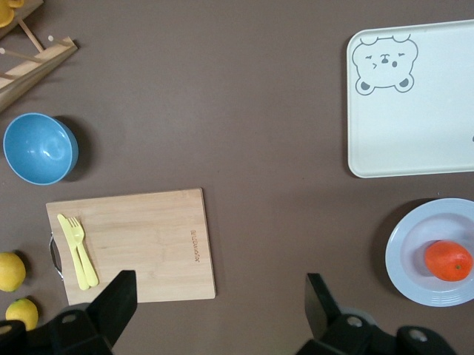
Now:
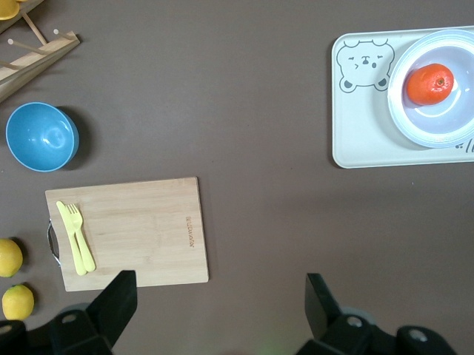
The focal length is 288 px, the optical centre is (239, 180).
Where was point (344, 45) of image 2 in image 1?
[361, 43]
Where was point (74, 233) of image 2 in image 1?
[76, 247]
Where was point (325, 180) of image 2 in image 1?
[340, 190]
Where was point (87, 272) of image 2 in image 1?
[89, 287]
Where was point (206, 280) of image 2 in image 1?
[213, 296]
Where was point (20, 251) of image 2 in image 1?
[23, 265]
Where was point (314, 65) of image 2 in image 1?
[327, 66]
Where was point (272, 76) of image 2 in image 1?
[282, 79]
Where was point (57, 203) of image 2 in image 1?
[58, 216]
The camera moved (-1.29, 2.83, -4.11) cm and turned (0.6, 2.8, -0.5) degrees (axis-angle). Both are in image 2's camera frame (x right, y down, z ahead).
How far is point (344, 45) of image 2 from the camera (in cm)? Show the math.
Match in image 1: (361, 43)
Lens distortion: small
Without the rotation = (361, 43) rotated by (-0.6, -2.8, 0.5) degrees = (345, 50)
Parallax in y = 50 - 45 = 5 px, too small to triangulate
Estimated depth ≈ 56.7 cm
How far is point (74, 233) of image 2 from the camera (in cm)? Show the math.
Match in image 1: (76, 247)
Lens distortion: small
Without the rotation = (76, 247) rotated by (-0.6, -2.8, 0.5) degrees = (56, 251)
Parallax in x = 56 - 74 = -18 px
Pixels from centre = 56 - 239 = -183 px
Depth = (focal length × move right - pixels from centre × move ahead) / parallax = (288 × (-1.29) - (-183) × (-4.11)) / (-18) = (-371.52 - 752.13) / (-18) = -1123.65 / (-18) = 62.4 cm
